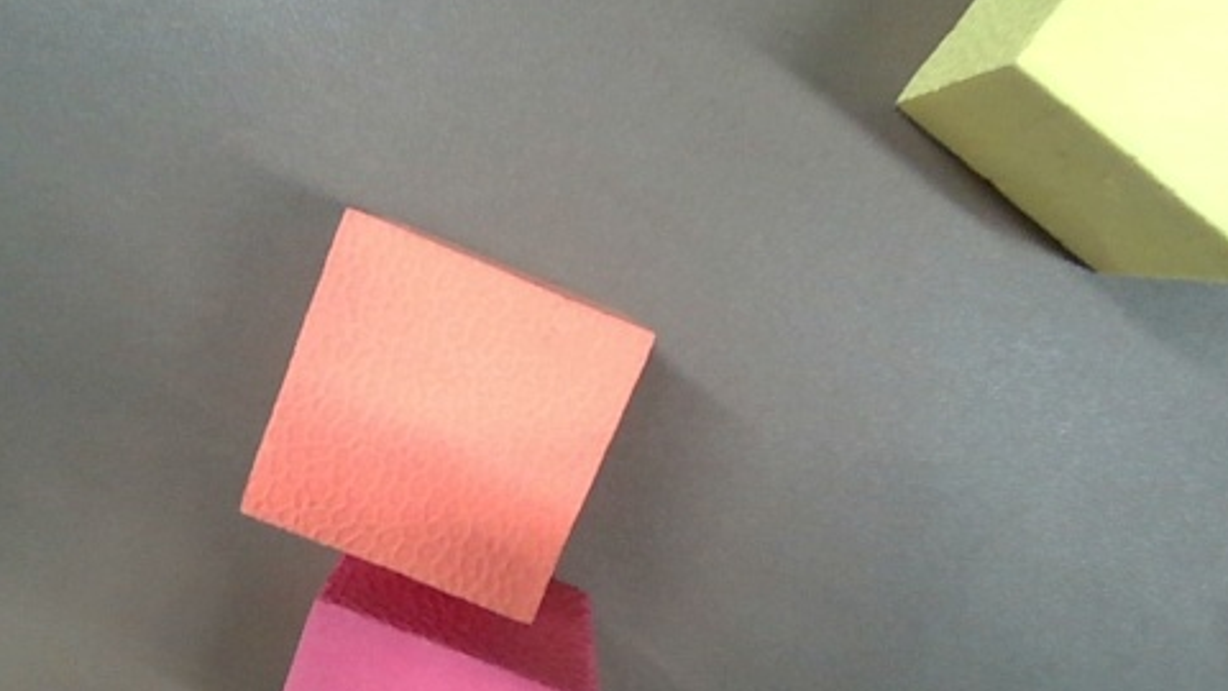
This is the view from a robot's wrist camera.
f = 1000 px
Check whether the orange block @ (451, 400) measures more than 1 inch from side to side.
Yes
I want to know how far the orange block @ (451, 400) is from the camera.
About 7.1 inches
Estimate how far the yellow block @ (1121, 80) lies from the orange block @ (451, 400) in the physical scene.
About 5.0 inches
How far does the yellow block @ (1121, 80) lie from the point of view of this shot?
About 6.6 inches
